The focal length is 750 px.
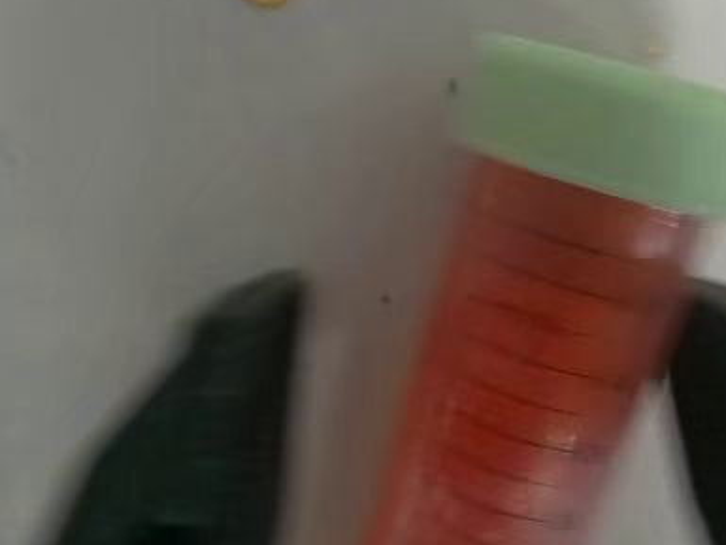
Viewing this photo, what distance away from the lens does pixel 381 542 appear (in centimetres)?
10.4

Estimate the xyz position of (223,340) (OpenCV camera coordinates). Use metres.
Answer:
(-0.015, 0.007, 0.083)

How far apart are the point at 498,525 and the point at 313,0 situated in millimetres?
71

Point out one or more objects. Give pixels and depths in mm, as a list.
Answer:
- pale green cap (619, 123): 74 mm

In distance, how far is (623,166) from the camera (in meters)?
0.07

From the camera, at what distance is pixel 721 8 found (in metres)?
0.09

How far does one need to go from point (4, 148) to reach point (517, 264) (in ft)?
0.22

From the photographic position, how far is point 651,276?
79 mm

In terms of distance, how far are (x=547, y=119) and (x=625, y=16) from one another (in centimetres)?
2.8

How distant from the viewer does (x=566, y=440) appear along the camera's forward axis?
8.7 centimetres

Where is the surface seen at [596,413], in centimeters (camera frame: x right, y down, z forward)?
(2.7, 1.6, 8.6)

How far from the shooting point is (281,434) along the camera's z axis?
0.312ft

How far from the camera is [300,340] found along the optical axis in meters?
0.10

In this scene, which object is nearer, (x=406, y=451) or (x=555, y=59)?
(x=555, y=59)

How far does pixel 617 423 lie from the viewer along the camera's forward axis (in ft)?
0.30

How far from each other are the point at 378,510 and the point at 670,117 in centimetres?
6.6
